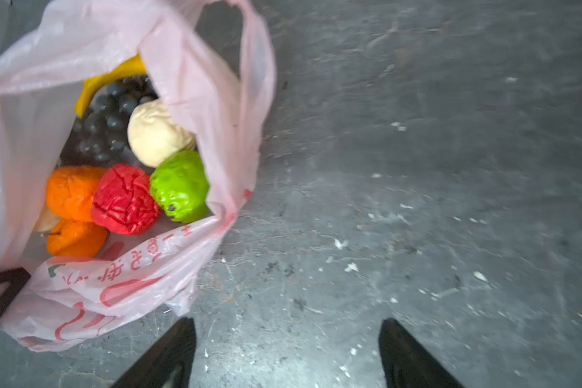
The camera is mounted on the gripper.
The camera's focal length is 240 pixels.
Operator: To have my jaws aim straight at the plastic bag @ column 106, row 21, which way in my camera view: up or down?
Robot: Move up in the image.
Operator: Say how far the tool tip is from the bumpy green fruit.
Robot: It measures 16.5 centimetres.
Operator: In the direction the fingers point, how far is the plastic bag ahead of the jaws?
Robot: Something like 15.1 centimetres.
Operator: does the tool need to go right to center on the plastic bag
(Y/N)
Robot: N
